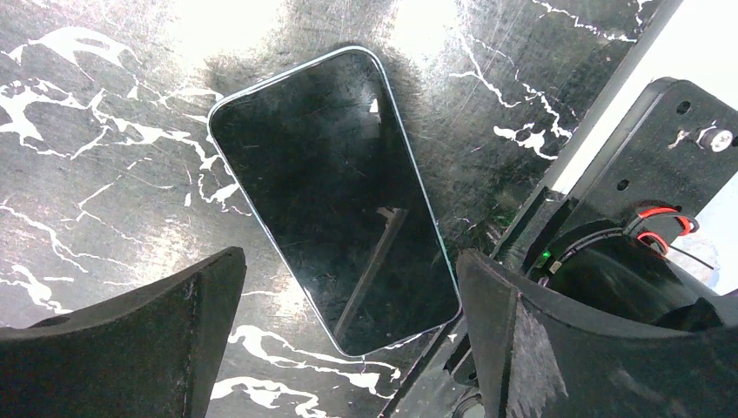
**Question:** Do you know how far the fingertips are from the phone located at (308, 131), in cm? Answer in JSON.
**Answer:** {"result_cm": 5.2}

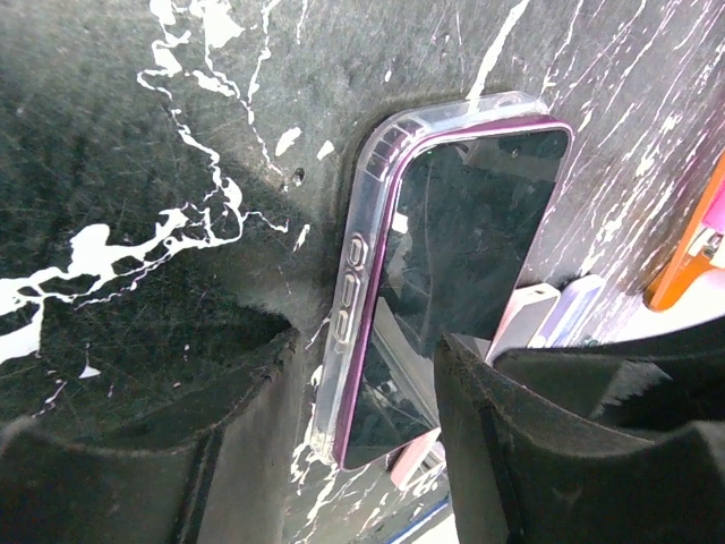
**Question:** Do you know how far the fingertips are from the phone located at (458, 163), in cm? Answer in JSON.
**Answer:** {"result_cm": 5.8}

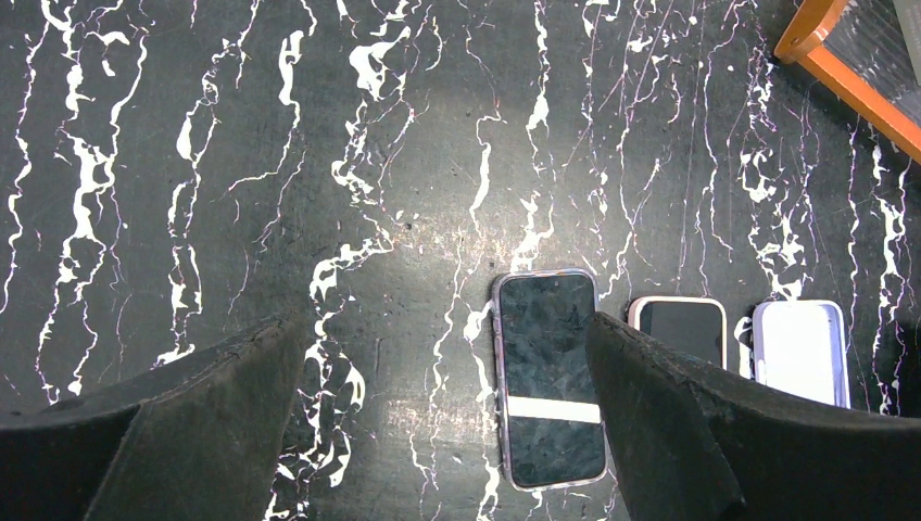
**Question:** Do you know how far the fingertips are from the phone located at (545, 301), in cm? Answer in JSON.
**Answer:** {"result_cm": 18.9}

